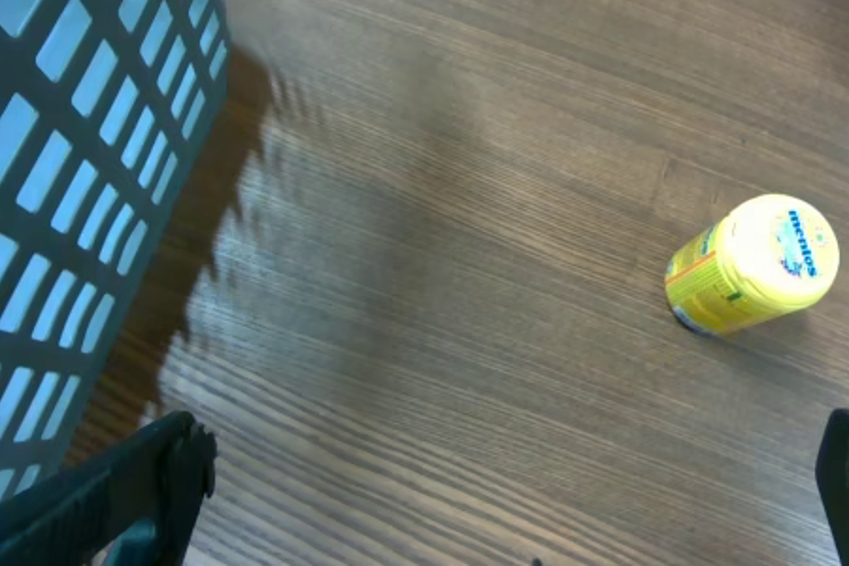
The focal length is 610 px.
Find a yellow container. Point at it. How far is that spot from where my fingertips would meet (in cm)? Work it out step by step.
Where the fingertips would meet: pixel (507, 444), depth ≈ 9.5 cm
Yellow container: pixel (749, 274), depth ≈ 28.3 cm
Ahead = object depth − fingertip depth = 28.3 − 9.5 = 18.8 cm
Right of the fingertips ≈ 11.0 cm
Down from the fingertips ≈ -1.2 cm
Straight-line distance = √(ahead² + right² + down²) = √(18.8² + 11.0² + (-1.2)²) = 21.8 cm
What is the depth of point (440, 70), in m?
0.397
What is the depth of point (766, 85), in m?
0.436
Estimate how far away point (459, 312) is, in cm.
34.6
